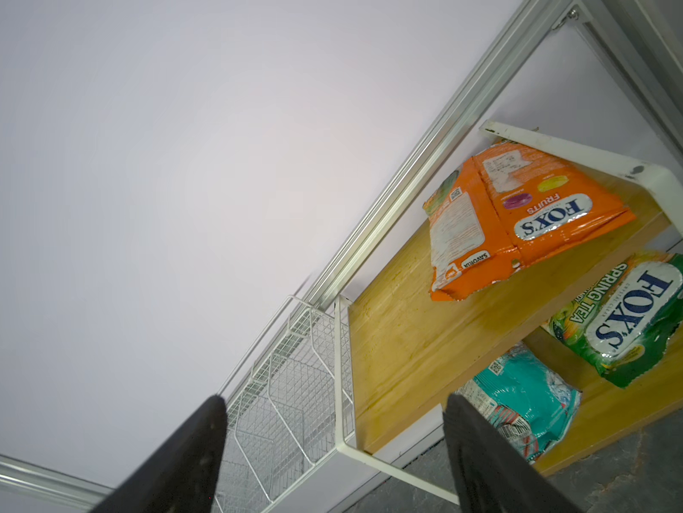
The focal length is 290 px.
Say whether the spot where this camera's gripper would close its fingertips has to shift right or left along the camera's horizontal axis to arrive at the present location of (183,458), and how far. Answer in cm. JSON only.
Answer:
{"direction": "left", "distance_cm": 3.4}

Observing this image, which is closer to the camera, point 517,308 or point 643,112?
point 517,308

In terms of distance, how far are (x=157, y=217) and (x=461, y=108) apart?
1.351 feet

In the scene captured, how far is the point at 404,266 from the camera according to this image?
36.8 centimetres

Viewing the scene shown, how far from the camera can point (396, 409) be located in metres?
0.263

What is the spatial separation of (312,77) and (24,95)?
0.334 m

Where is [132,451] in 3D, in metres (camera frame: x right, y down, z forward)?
(-0.465, 0.402, 0.637)

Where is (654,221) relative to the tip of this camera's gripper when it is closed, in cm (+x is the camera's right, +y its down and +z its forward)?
(18.3, -6.6, 7.3)

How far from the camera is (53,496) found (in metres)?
0.649

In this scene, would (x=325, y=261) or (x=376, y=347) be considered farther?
(x=325, y=261)

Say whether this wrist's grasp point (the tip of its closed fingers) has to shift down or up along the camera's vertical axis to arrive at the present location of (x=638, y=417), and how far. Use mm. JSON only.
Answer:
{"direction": "down", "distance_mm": 85}

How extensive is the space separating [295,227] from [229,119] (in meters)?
0.153

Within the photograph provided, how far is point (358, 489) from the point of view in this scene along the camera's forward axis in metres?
0.720

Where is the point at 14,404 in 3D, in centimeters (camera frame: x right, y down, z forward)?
(-63.7, 26.9, 55.1)

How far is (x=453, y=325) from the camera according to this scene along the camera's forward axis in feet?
0.837

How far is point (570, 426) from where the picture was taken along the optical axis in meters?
0.289

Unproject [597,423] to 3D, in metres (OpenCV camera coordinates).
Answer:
(0.241, 0.147, 0.283)

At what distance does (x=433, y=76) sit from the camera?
327mm

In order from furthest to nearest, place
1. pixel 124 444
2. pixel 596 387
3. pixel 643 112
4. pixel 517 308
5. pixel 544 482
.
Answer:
1. pixel 124 444
2. pixel 643 112
3. pixel 596 387
4. pixel 517 308
5. pixel 544 482

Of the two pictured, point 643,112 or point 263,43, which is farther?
point 643,112

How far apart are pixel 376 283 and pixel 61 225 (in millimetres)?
453

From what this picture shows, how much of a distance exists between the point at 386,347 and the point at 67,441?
29.53 inches

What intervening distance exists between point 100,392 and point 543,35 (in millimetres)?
850

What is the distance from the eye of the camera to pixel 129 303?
0.460 m

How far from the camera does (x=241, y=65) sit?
12.39 inches

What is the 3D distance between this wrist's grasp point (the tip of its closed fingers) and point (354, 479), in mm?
778

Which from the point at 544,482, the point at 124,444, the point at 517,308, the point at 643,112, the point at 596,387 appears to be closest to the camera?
the point at 544,482
